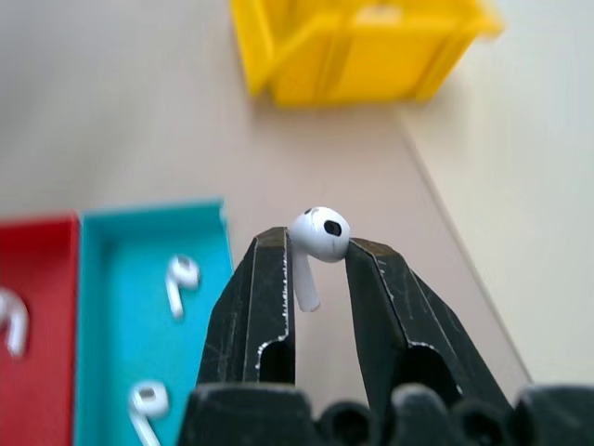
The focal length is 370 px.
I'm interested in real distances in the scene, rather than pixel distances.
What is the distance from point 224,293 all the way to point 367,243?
0.041 metres

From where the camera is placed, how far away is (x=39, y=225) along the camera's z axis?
0.177m

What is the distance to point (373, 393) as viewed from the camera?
7.1 cm

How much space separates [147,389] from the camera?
165 millimetres

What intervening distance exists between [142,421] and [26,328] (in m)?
0.073

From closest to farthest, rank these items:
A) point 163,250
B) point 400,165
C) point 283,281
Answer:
point 283,281 → point 163,250 → point 400,165

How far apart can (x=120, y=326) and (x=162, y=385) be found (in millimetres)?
36

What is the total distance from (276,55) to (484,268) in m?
0.195

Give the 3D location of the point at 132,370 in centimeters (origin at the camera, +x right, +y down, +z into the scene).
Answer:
(-7.6, 7.0, 17.2)

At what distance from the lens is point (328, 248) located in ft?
0.317

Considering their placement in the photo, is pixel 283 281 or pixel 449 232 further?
pixel 449 232

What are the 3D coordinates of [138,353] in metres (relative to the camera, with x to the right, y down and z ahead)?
(-0.075, 0.064, 0.176)

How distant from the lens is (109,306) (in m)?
0.181

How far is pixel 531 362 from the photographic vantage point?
8.34 inches

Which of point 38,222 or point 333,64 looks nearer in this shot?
point 38,222

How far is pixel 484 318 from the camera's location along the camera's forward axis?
0.222 metres

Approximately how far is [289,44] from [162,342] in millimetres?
189

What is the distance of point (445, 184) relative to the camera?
26.9cm

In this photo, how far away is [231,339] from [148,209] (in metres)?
0.149

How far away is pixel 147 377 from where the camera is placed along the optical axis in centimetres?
17.1

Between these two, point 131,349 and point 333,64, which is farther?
point 333,64

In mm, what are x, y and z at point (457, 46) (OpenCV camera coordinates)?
(120, -128, 264)

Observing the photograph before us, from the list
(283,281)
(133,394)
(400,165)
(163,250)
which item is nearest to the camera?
(283,281)
